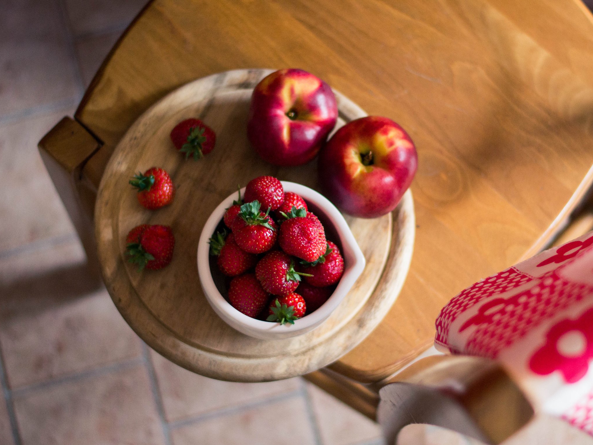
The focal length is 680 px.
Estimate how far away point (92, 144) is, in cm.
59.3
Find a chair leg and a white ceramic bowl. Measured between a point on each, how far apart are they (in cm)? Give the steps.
Chair leg: pixel (66, 180), depth ≈ 61.8 cm
White ceramic bowl: pixel (308, 320), depth ≈ 50.2 cm
Offset in the image plane ≈ 24.8 cm
Depth offset = 61.8 - 50.2 = 11.6 cm
Distance = √(offset in the image plane² + depth offset²) = √(24.8² + 11.6²) = 27.4 cm
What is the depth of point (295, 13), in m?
0.63
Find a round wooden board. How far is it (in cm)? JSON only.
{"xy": [193, 204], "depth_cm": 56.9}
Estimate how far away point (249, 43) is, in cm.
62.3
